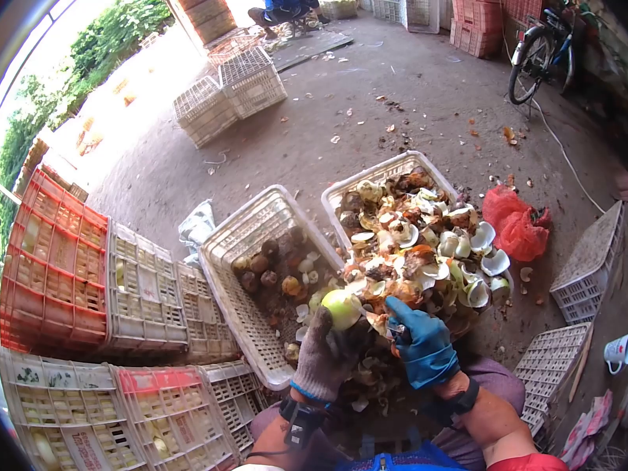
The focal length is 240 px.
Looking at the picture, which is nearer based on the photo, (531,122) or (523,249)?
(523,249)

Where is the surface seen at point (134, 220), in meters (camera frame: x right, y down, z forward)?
(-1.208, -0.111, 1.293)

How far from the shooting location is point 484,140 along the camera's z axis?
3.180 ft

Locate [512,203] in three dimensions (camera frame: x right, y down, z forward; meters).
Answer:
(0.828, -0.145, 0.756)

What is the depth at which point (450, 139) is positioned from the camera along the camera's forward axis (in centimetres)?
100.6

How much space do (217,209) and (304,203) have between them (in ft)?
1.47

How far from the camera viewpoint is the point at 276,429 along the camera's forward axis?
0.27 meters

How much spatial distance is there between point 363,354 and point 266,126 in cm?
126.1

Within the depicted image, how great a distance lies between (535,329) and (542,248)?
32.2cm

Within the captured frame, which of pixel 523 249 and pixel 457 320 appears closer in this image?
pixel 457 320

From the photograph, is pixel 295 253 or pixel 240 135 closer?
pixel 295 253

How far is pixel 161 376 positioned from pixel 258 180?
0.94 metres

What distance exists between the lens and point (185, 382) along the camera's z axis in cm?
48.1

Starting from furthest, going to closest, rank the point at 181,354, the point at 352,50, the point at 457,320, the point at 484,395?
1. the point at 352,50
2. the point at 181,354
3. the point at 457,320
4. the point at 484,395

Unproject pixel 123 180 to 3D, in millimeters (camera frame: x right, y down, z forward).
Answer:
(-1692, -504, 1604)

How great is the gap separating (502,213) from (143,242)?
128.6 cm

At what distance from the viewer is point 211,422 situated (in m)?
0.47

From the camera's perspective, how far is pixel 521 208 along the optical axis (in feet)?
2.44

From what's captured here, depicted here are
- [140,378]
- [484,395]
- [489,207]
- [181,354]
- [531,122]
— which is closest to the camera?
[484,395]

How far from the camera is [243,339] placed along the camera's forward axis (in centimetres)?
59.0

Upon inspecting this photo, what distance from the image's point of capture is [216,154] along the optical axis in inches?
51.24

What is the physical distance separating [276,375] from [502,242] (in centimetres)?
84.3

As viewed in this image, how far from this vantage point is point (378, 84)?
1.30 metres
